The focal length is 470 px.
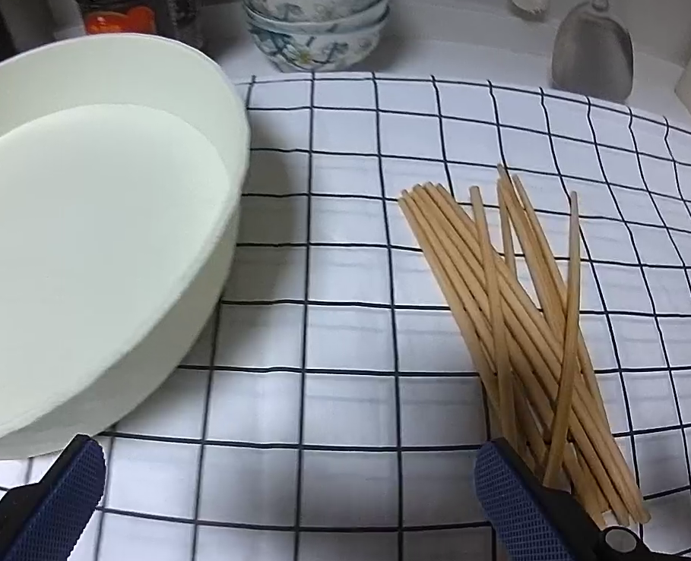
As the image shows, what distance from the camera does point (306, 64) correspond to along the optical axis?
1.099 ft

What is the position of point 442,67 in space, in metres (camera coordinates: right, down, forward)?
(0.094, -0.198, 0.398)

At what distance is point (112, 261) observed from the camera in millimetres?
231

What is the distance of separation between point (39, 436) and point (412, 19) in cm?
45.3

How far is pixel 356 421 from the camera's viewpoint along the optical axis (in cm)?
21.8

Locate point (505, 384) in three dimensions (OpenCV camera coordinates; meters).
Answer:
(0.082, 0.052, 0.225)

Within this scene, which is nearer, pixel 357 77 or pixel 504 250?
pixel 504 250

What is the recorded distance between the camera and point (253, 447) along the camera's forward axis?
206 millimetres

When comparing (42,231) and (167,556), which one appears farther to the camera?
(42,231)

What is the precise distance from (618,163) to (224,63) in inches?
13.92

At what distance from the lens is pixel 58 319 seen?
0.209 m

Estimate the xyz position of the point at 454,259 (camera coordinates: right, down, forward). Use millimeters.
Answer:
(64, -13, 269)

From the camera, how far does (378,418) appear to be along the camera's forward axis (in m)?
0.220

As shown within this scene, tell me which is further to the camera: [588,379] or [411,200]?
[411,200]

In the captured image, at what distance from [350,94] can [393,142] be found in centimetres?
5.0

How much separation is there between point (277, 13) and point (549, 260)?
25.1 centimetres

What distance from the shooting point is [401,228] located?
0.931 ft

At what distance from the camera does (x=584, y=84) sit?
1.175ft

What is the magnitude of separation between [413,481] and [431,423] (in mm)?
31

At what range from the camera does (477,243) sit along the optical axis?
10.84 inches

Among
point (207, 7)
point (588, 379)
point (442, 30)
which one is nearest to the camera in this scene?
point (588, 379)

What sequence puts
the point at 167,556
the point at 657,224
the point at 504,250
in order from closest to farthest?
the point at 167,556 < the point at 504,250 < the point at 657,224

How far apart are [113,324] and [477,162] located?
0.862 ft
